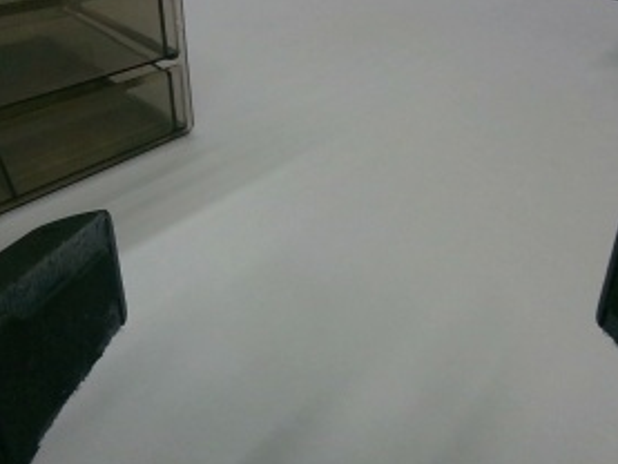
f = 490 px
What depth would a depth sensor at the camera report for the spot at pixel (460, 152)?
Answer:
9.6in
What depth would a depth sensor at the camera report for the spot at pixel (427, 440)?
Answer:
5.1in
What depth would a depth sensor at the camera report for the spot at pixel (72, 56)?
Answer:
6.8in
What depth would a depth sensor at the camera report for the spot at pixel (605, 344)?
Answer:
6.3in
